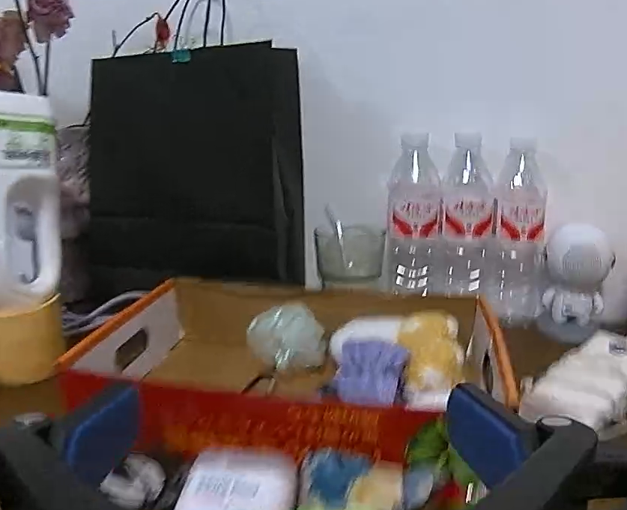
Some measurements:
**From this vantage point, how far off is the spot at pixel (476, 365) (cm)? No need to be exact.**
It's 50 cm away.

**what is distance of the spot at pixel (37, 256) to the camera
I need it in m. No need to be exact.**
Somewhere near 0.53 m.

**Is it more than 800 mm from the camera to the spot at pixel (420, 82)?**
No.

